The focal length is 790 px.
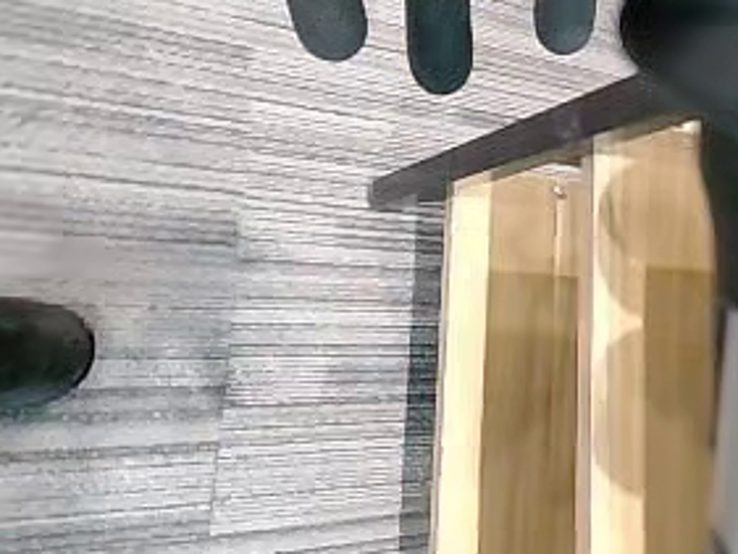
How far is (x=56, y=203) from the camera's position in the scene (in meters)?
0.535

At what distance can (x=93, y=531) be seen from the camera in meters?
0.543

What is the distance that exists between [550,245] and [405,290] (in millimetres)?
126

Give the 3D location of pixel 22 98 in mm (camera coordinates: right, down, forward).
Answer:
(-214, -115, 529)

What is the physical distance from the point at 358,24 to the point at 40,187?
42.0 centimetres

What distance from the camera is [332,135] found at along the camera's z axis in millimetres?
598

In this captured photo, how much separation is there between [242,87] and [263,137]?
0.038 metres

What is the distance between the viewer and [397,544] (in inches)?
24.07

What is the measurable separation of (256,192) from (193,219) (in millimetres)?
46

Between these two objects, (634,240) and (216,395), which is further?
(216,395)

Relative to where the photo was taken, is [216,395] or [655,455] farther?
[216,395]

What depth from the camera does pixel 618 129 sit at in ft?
1.070

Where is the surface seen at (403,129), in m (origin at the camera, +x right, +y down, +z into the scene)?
(0.026, -0.117, 0.620)

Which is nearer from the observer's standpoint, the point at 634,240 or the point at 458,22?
the point at 458,22

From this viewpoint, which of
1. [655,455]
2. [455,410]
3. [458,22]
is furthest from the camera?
[455,410]

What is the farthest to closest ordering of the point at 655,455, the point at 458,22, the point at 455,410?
the point at 455,410
the point at 655,455
the point at 458,22

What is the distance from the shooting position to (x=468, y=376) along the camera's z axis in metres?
0.532

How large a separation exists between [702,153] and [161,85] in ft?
1.747

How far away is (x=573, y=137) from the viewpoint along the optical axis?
35.2 cm

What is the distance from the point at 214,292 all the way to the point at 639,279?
0.310m

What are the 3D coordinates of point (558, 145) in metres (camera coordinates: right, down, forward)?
(0.090, -0.063, 0.366)

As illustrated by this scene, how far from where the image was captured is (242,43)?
1.884 ft

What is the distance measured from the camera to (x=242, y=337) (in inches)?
22.57
